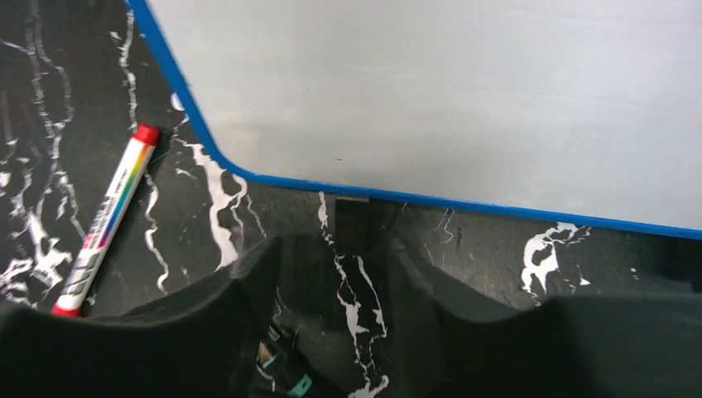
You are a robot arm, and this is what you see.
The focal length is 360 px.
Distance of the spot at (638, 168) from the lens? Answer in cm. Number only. 11.1
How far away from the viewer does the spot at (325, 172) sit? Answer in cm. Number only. 13.7
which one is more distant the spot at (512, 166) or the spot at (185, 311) spot at (512, 166)
